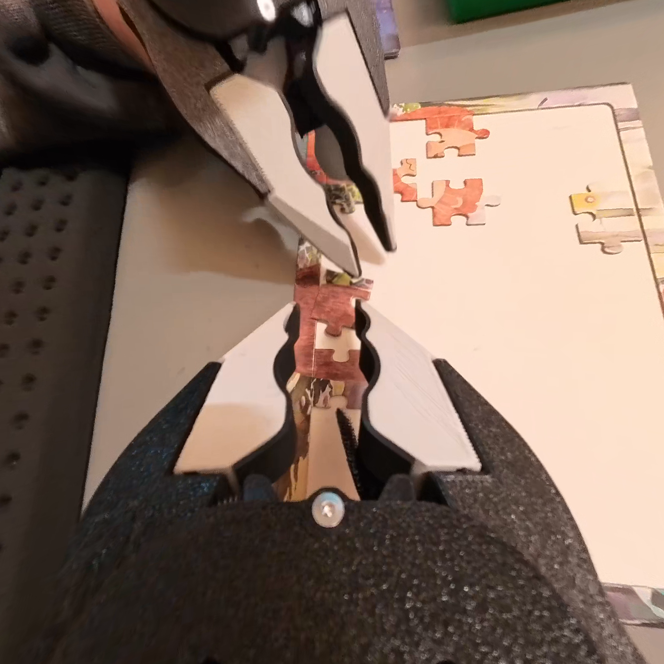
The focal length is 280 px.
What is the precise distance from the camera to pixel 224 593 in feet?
0.137

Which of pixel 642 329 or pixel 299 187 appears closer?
pixel 299 187

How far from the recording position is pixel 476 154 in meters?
0.189

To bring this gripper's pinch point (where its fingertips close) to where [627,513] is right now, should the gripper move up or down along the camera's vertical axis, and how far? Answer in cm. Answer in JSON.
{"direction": "down", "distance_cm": 10.0}

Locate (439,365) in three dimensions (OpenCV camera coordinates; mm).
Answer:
(35, 11, 92)

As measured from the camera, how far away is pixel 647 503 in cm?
13.0

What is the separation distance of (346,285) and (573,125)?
18.5cm

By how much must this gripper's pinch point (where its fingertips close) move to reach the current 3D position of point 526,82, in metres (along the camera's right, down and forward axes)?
(0.138, -0.162, 0.045)

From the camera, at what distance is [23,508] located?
148 millimetres

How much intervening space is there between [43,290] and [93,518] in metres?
0.199

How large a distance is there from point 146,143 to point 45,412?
214 mm

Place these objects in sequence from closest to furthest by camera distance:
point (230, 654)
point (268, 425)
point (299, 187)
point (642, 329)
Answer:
point (230, 654), point (268, 425), point (299, 187), point (642, 329)

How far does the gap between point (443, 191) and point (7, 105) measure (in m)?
0.288

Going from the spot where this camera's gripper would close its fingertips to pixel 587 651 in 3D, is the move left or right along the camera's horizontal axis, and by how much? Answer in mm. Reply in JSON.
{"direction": "right", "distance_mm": 35}

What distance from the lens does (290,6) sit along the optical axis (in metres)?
0.109

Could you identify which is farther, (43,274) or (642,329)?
(43,274)

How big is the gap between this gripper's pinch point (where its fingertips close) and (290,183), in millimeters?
61

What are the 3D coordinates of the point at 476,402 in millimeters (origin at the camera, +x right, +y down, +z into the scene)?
(40, 20, 78)

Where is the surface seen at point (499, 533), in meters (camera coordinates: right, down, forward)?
(0.031, 0.037, 0.052)

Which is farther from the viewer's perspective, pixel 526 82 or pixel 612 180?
pixel 526 82

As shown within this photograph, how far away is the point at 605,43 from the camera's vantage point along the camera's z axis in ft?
0.646

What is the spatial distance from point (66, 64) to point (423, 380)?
272 mm

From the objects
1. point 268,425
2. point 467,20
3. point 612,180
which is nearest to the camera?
point 268,425

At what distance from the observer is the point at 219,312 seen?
7.24 inches

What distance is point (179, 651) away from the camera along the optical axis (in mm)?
37

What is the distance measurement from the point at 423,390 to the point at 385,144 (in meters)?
0.123

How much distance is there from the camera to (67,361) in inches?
6.73
